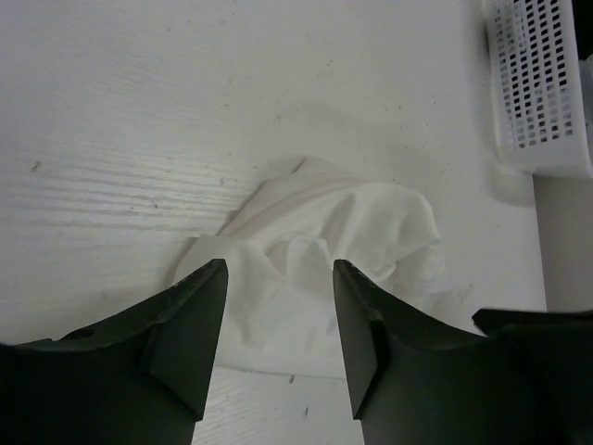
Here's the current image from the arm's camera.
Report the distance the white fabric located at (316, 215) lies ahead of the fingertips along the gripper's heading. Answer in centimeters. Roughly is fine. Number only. 7
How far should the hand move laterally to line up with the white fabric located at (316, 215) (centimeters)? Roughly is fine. right: 2
